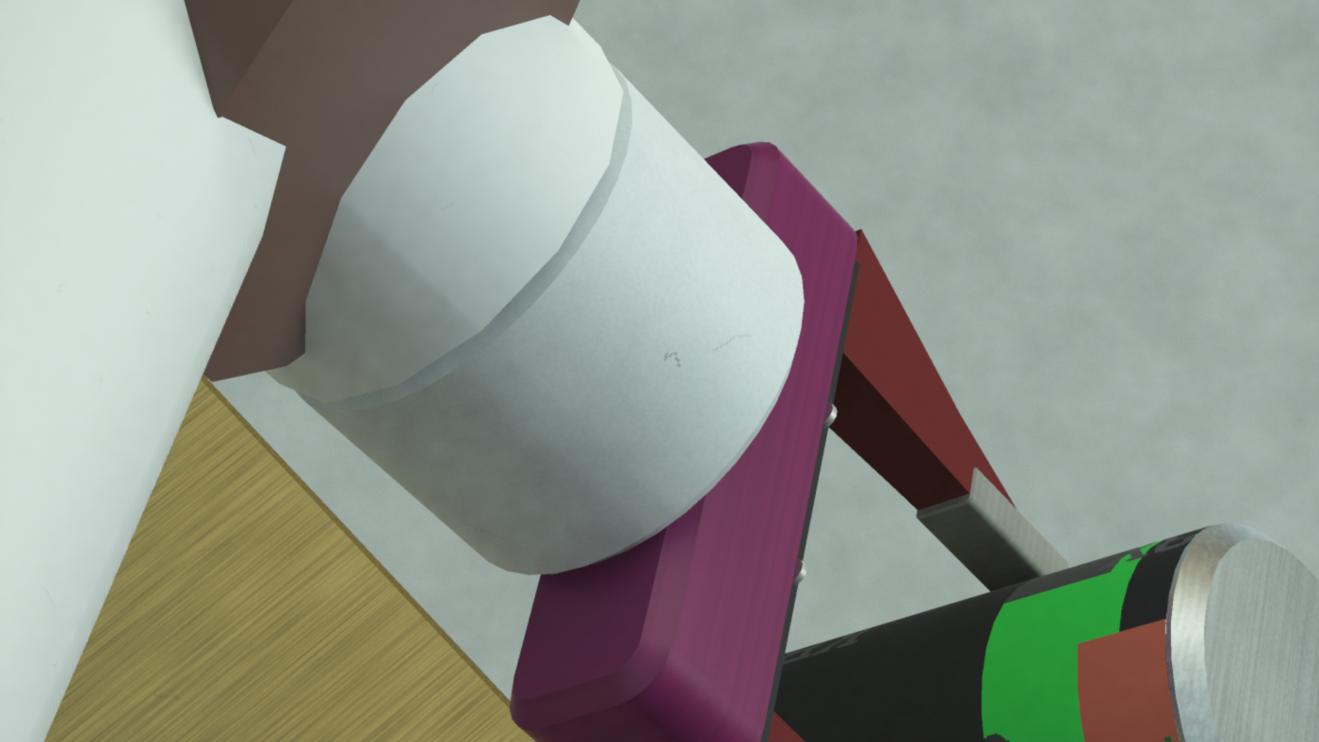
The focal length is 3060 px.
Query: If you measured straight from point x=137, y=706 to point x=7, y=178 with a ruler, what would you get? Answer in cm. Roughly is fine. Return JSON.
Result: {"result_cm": 45}
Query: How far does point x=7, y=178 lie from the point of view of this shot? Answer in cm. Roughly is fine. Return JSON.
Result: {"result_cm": 35}
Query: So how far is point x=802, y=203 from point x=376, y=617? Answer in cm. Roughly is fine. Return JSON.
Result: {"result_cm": 30}
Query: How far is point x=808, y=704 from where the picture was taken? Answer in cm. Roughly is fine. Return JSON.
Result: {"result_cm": 56}
